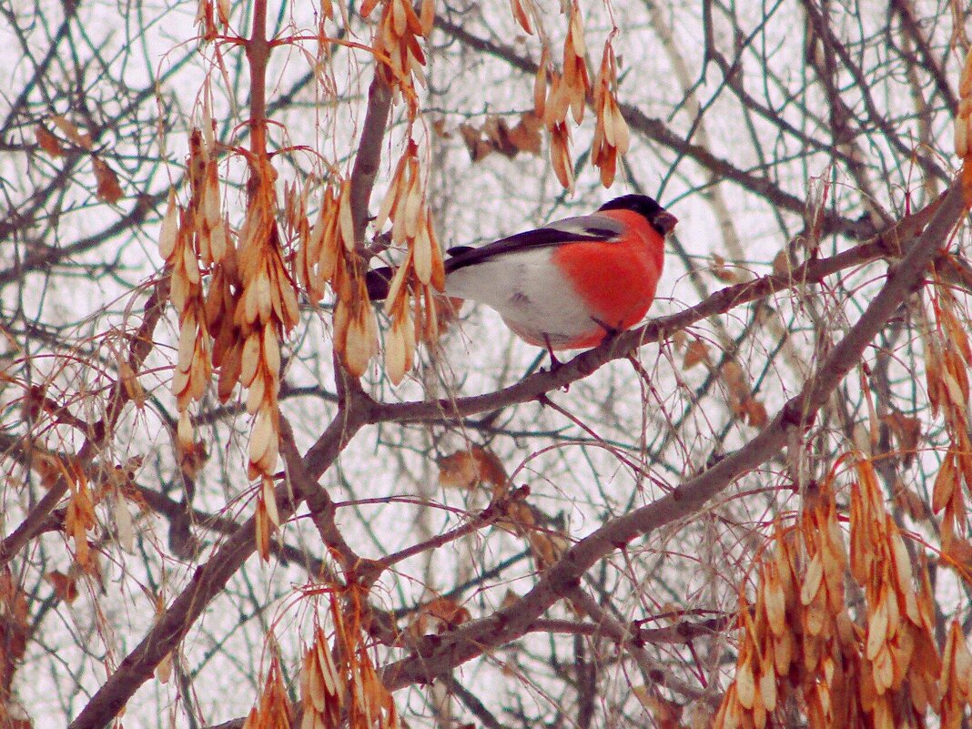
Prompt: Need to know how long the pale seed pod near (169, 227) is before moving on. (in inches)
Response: ~1.4 inches

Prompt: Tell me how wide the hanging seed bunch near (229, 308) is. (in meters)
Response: ~0.057 meters

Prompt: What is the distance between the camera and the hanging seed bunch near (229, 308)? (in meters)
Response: ~0.892 meters

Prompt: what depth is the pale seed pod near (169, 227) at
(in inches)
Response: ~35.7 inches

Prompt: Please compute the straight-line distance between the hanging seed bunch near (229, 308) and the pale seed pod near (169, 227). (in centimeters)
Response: ~5.3 centimeters

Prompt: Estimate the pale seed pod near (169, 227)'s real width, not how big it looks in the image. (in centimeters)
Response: ~0.8 centimeters

